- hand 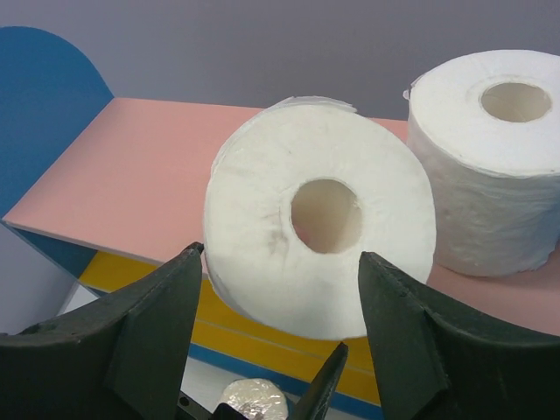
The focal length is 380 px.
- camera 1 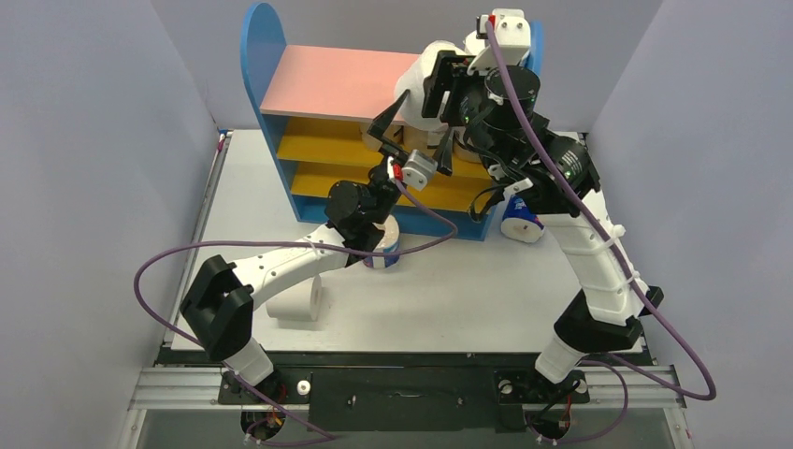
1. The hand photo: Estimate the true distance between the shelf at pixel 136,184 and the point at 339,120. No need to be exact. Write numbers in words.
two hundred sixty-three millimetres
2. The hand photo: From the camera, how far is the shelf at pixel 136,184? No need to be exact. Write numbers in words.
three hundred seventy-eight millimetres
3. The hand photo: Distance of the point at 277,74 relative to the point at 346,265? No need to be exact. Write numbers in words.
five hundred one millimetres
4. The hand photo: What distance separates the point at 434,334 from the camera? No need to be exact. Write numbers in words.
seventy-four millimetres
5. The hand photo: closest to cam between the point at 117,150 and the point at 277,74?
the point at 117,150
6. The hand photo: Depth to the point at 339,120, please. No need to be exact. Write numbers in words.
one hundred seventy-eight millimetres
